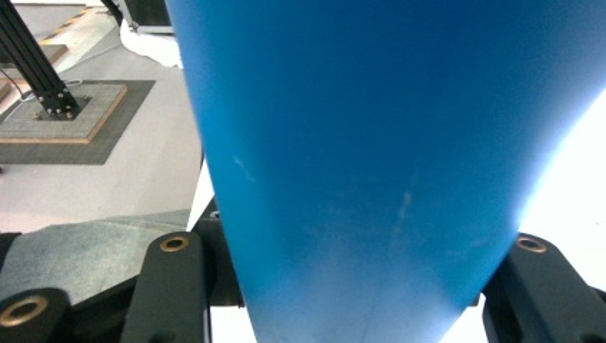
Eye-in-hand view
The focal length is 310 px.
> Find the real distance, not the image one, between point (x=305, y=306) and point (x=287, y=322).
0.9 cm
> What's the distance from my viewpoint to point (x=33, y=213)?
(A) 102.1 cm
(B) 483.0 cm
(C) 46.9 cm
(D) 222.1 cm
A
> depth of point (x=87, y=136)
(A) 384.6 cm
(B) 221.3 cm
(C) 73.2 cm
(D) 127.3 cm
D
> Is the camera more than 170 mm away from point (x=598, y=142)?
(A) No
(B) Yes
B
